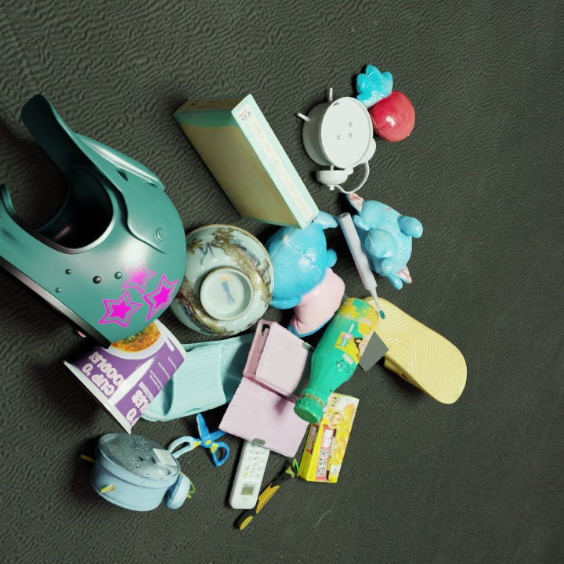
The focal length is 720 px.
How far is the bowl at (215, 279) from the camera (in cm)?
97.2
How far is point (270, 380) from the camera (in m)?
1.090
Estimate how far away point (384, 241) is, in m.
1.075
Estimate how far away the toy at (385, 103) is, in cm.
115.9
